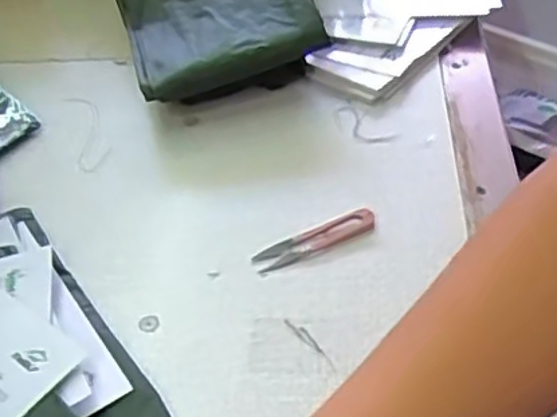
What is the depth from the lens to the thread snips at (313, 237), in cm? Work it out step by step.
Edges: (255, 266), (375, 215)
True size parallel to the image plane ≈ 10.3 cm
Size in pixels = √((375 − 255)² + (266 − 215)²) = 130 px
Focal length ≈ 750 px
Depth = focal length × true size / size in pixels = 750 × 10.3 / 130 = 59.4 cm
